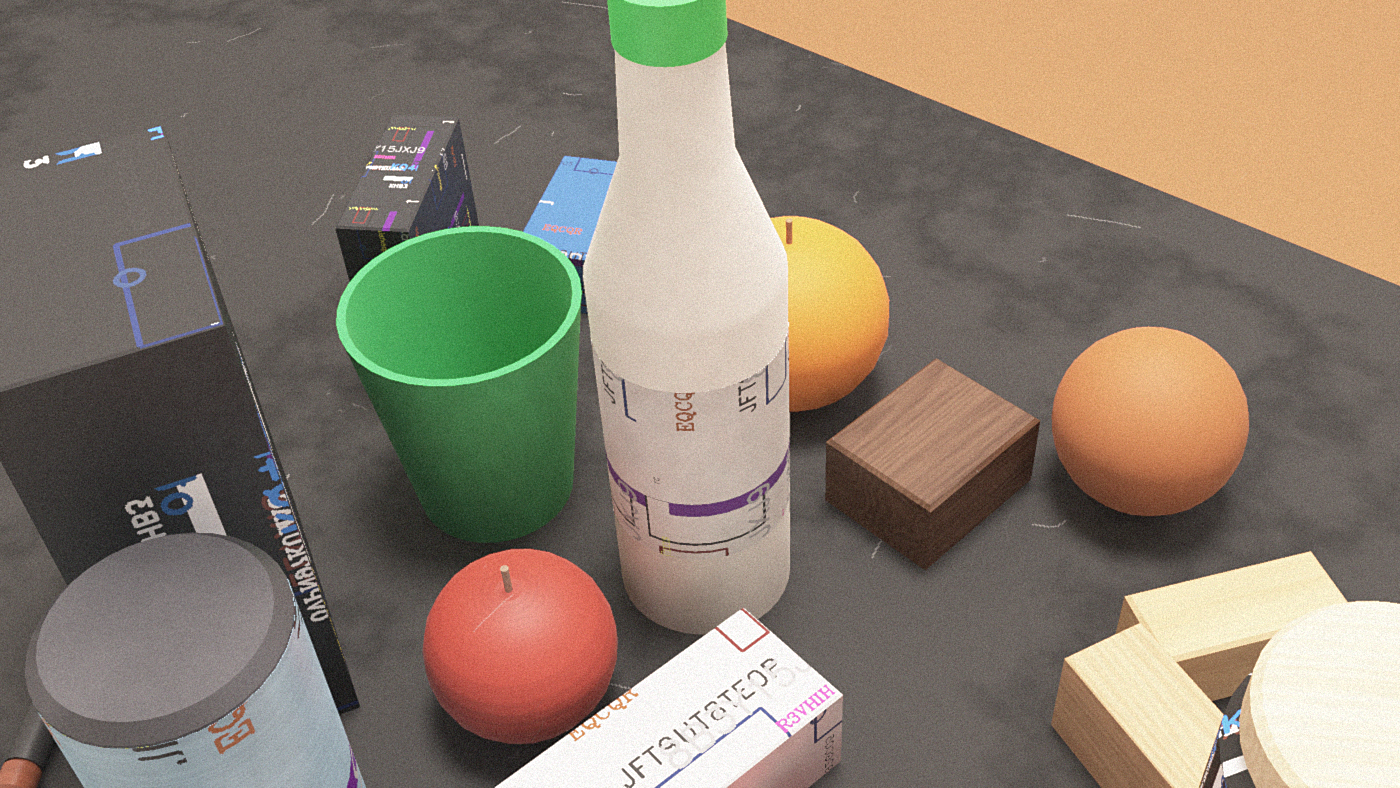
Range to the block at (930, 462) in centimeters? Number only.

52.1

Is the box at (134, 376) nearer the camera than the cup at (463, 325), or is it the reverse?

box

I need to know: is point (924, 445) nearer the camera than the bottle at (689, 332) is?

no

